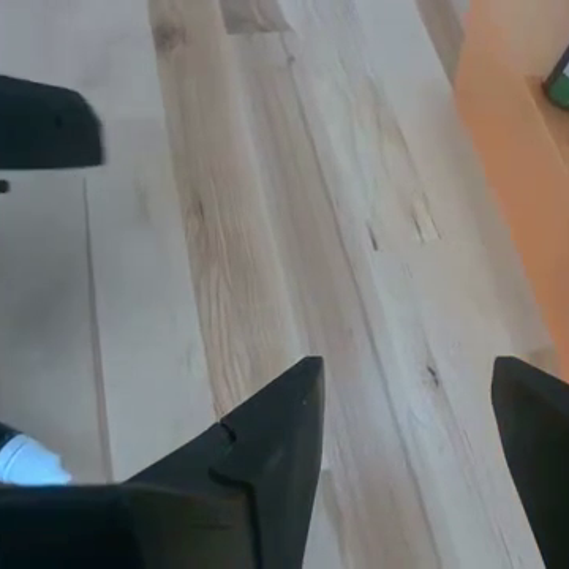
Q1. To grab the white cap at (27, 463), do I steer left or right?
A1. The white cap at (27, 463) is positioned to the gripper's left.

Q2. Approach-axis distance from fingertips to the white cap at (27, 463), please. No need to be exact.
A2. The white cap at (27, 463) lies ahead of the gripper tips, along the gripper axis, by 6 cm.

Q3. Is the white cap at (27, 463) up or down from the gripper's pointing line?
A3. In the gripper frame, the vertical direction toward the white cap at (27, 463) is down.

